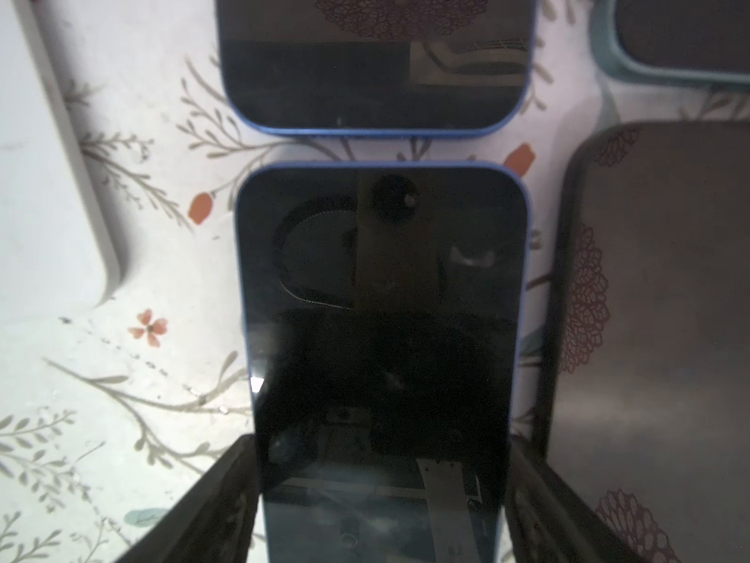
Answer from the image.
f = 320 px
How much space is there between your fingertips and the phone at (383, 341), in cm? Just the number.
3.7

